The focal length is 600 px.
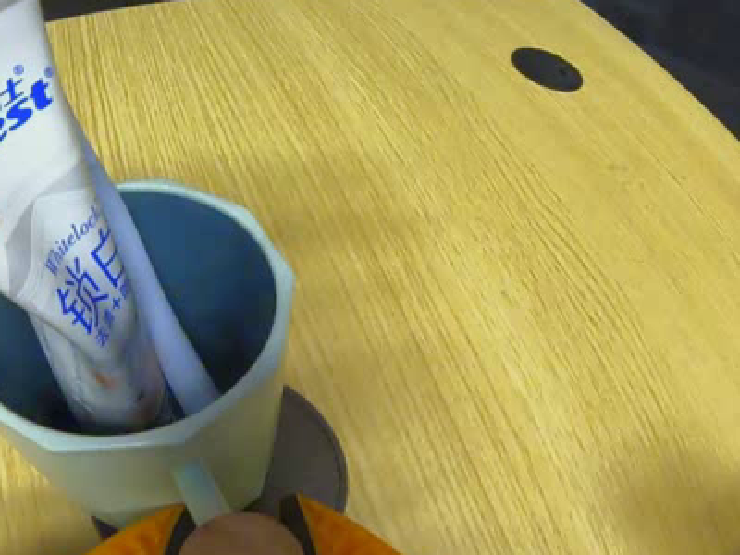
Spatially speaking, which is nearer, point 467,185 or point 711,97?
point 467,185

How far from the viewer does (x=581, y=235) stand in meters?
0.405

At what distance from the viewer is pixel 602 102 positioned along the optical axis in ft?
1.721

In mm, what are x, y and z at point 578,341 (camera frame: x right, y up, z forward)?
(130, -43, 348)

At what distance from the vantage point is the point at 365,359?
313mm

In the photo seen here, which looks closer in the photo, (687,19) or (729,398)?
(729,398)

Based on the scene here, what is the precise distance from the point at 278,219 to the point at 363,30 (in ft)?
0.863

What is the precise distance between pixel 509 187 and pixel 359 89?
151 mm

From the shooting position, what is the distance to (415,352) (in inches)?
12.69

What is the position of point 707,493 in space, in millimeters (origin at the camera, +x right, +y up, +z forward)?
(216, -145, 299)

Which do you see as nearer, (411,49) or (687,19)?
(411,49)

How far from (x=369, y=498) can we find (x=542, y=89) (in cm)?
43.3

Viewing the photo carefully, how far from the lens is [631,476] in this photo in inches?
11.73

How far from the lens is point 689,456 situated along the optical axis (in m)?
0.312

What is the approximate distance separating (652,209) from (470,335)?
8.90 inches

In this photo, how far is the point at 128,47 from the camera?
16.76 inches

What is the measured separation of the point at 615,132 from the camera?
1.631 feet
